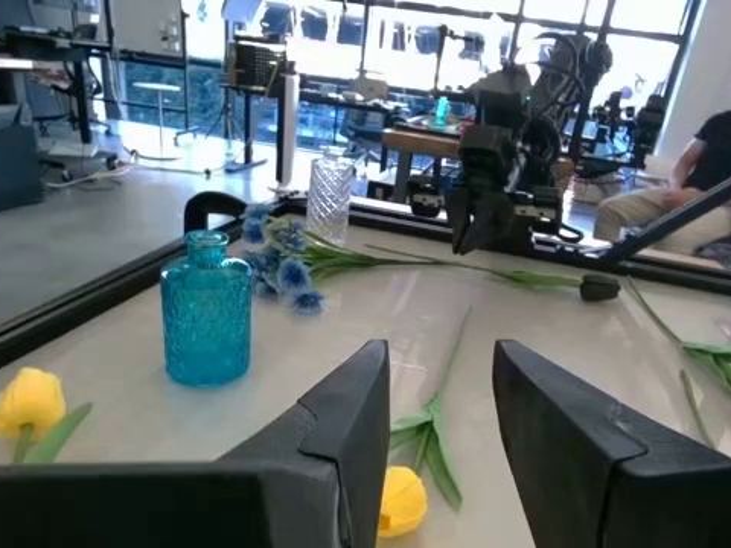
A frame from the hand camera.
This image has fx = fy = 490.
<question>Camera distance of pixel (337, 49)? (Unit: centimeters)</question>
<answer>about 392.3cm</answer>
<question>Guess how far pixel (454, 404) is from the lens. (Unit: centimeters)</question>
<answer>about 38.0cm</answer>
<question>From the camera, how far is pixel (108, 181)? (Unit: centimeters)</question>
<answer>about 365.7cm</answer>
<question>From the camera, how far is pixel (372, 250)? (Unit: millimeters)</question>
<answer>about 674mm</answer>
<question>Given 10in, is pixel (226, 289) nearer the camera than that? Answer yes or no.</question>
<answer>no</answer>
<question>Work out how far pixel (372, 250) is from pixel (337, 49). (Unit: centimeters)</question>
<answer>about 369.3cm</answer>
